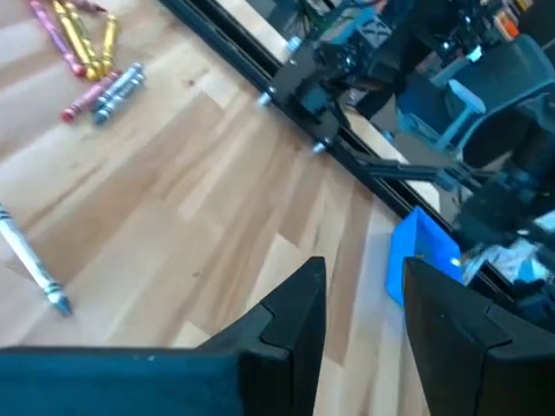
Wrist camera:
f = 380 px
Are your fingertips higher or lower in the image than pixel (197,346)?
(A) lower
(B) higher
B
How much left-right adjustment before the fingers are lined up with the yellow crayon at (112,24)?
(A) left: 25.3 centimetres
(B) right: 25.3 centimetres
A
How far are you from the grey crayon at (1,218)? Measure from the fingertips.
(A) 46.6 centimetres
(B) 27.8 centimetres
B
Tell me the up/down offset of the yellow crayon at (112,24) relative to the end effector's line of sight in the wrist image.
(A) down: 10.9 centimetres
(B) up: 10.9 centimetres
B
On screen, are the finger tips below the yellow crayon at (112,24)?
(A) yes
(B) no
A
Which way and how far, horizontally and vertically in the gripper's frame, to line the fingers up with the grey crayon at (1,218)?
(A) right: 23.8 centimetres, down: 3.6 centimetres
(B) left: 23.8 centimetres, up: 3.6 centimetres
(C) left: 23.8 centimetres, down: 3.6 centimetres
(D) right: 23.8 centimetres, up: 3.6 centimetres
C
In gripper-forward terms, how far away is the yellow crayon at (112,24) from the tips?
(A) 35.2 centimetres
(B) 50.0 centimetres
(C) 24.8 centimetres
A
